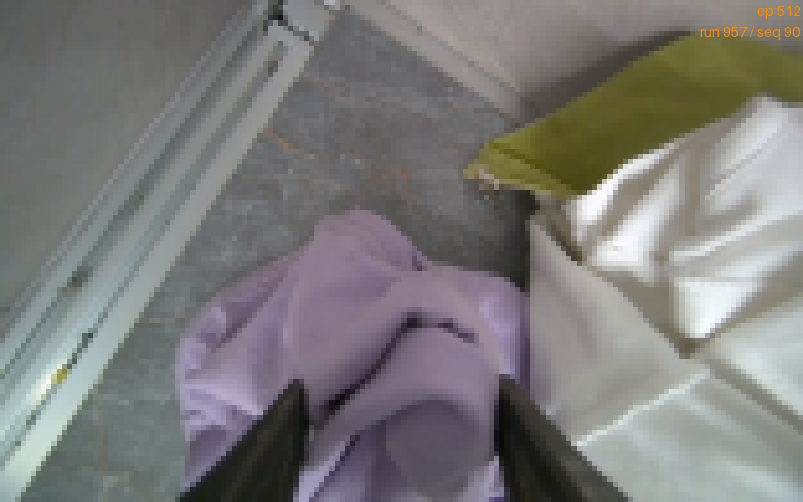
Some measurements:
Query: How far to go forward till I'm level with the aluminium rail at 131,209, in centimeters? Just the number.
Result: 11.9
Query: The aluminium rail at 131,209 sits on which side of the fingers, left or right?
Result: left
